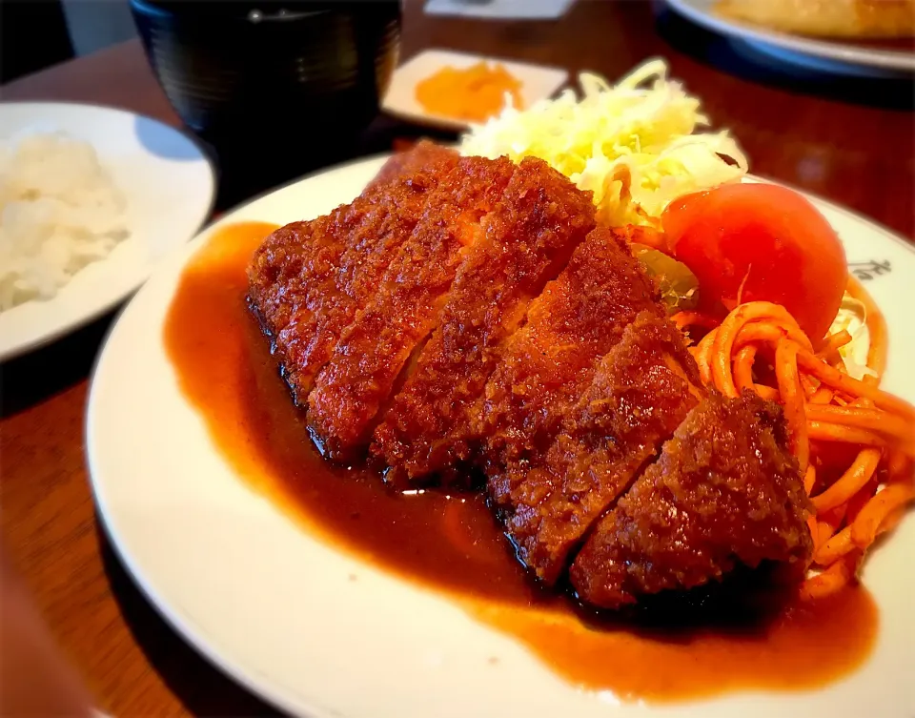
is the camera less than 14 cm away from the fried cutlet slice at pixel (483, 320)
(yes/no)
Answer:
No.
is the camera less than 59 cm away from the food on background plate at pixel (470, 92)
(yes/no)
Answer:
Yes.
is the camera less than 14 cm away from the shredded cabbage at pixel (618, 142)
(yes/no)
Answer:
No.
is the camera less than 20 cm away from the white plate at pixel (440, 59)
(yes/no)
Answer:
No.
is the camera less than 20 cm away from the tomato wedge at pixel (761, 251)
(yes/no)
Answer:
No.
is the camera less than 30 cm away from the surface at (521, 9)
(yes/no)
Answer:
No.
